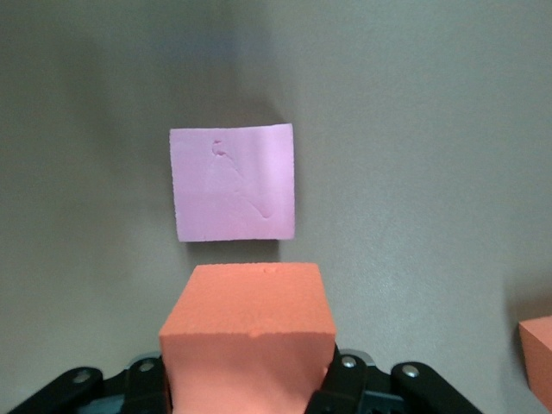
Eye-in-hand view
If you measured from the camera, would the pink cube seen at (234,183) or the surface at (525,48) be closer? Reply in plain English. The pink cube seen at (234,183) is the nearer one.
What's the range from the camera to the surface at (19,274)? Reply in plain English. 0.257 m or so.
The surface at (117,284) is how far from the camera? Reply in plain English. The surface at (117,284) sits about 0.254 m away.
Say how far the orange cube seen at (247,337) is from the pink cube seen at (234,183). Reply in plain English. Approximately 0.087 m.
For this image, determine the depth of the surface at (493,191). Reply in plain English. Somewhere near 0.225 m.
